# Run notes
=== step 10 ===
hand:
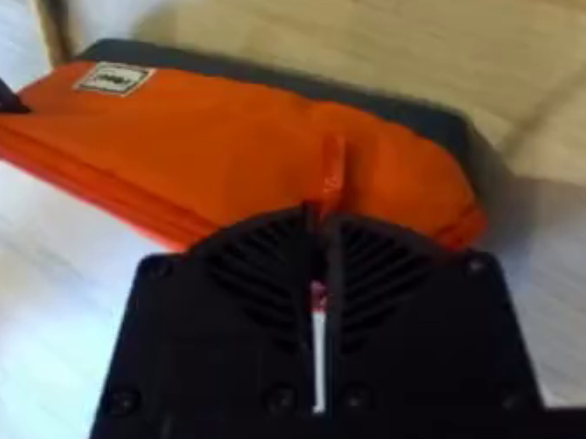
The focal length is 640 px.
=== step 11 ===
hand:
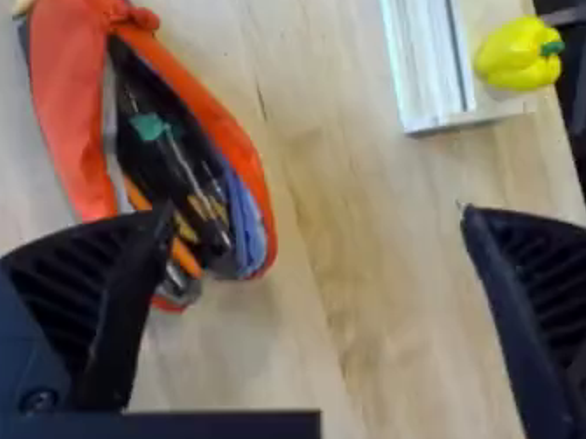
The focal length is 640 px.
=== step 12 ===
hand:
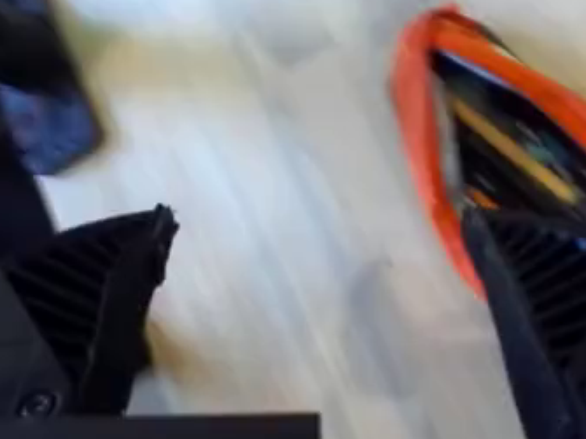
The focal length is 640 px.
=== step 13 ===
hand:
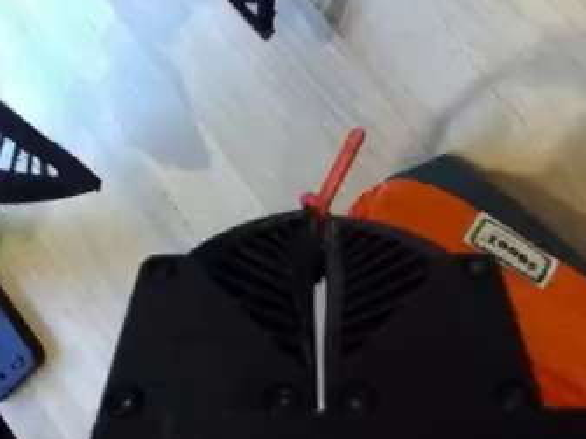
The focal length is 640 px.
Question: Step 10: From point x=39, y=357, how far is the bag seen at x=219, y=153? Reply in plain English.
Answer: distance from point x=39, y=357 to the bag seen at x=219, y=153 is roughly 279 mm

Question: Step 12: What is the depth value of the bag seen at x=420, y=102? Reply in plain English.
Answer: The depth of the bag seen at x=420, y=102 is 380 mm.

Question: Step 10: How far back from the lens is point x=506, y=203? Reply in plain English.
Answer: Point x=506, y=203 lies at roughly 255 mm from the camera.

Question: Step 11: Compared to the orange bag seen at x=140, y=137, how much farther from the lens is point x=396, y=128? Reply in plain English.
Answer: The front-to-back separation from the orange bag seen at x=140, y=137 back to point x=396, y=128 is 130 mm.

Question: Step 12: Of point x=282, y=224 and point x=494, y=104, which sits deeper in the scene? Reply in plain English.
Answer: Comparing how far point x=282, y=224 and point x=494, y=104 are from the camera, the farther is point x=282, y=224.

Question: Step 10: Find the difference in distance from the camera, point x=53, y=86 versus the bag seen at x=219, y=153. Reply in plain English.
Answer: The front-to-back separation from the bag seen at x=219, y=153 back to point x=53, y=86 is 59 mm.

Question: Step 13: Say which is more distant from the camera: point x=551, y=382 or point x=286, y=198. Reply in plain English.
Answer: Between point x=551, y=382 and point x=286, y=198, the object deeper in the scene is point x=286, y=198.

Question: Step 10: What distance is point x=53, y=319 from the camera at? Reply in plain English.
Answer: From the lens, point x=53, y=319 is about 422 mm away.

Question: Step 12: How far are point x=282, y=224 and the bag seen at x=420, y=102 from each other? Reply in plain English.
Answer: The actual distance between point x=282, y=224 and the bag seen at x=420, y=102 is close to 144 mm.

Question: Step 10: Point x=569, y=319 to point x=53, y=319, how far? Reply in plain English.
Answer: From point x=569, y=319 to point x=53, y=319 it is 314 mm.

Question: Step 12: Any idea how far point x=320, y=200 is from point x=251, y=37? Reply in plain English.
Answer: Going straight from point x=320, y=200 to point x=251, y=37 covers 137 mm.

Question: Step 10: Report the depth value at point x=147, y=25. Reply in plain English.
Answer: Point x=147, y=25 appears at a camera distance of 329 mm.

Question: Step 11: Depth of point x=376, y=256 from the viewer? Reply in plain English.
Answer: The distance from the camera to point x=376, y=256 is 550 mm.

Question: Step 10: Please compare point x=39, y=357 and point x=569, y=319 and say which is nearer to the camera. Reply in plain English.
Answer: Between point x=39, y=357 and point x=569, y=319, the lens is nearest to point x=569, y=319.

